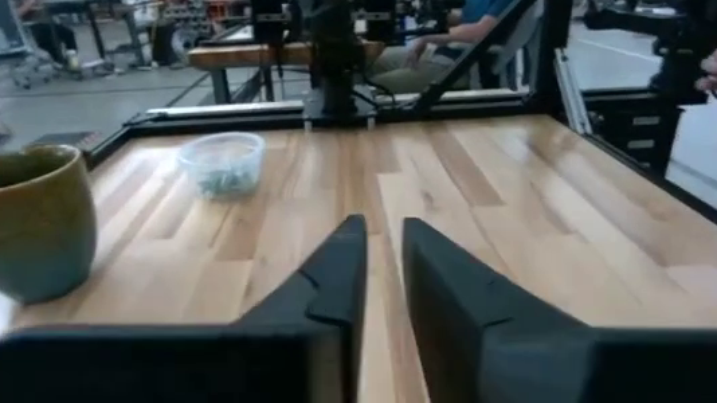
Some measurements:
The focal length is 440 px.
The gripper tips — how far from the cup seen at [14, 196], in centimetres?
35.0
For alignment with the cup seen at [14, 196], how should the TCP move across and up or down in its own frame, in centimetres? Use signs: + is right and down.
-27.0, 8.1
